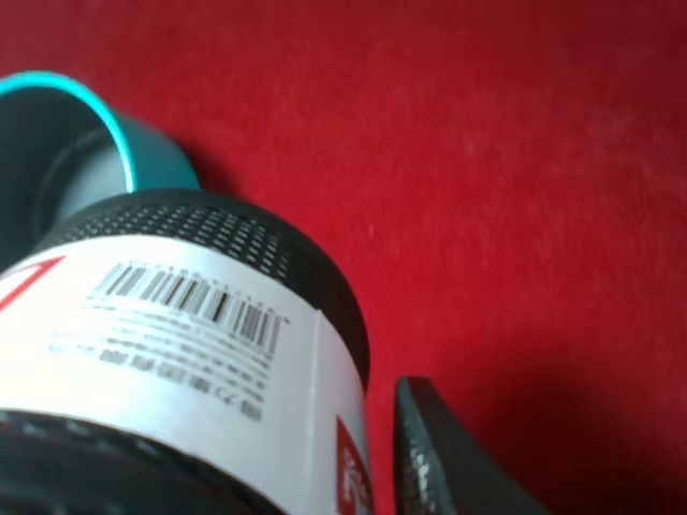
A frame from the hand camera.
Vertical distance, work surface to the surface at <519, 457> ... 0.0 inches
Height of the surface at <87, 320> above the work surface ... 8.3 inches
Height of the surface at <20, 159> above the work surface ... 0.9 inches
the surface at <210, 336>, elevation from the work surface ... 8.0 inches
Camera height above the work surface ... 11.1 inches
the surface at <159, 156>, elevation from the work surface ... 1.5 inches
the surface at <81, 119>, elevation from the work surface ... 0.8 inches
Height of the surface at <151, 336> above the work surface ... 8.2 inches
